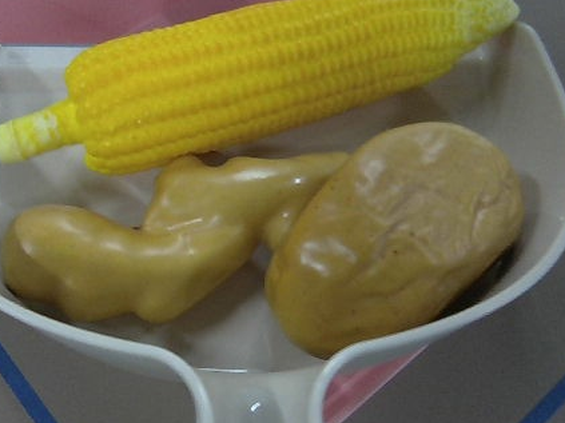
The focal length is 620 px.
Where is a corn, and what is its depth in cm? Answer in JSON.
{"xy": [249, 72], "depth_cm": 19.8}
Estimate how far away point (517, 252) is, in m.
0.19
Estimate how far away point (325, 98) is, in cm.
20.7
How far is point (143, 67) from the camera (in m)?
0.20
